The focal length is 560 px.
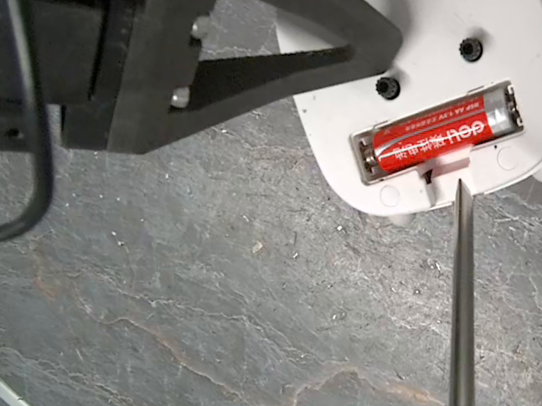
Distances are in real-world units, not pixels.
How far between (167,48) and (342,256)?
0.12 metres

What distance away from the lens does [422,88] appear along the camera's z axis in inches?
7.13

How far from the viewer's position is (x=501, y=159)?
0.17 metres

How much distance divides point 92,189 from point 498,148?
0.668 ft

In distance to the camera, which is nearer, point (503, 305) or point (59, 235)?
point (503, 305)

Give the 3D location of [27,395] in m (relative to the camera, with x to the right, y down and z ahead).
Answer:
(-0.122, 0.098, 0.363)

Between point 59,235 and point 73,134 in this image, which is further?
point 59,235

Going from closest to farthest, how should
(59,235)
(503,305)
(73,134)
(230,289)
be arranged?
(73,134)
(503,305)
(230,289)
(59,235)

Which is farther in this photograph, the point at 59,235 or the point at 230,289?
the point at 59,235

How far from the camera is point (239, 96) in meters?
0.17

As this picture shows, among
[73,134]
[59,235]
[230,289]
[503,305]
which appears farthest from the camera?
[59,235]

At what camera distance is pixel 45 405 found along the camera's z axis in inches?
14.09

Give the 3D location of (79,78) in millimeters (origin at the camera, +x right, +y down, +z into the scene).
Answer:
(-38, -25, 142)

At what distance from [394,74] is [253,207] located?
10.1cm

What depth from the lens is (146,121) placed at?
0.16 m

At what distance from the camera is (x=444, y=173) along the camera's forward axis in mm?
187

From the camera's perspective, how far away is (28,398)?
36.3cm

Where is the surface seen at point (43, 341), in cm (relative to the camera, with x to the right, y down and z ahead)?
(-11.0, 6.8, 34.8)

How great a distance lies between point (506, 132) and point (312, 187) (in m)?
0.10

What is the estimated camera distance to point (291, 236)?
0.843ft

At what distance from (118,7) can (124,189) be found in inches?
6.68

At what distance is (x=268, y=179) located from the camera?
257 millimetres
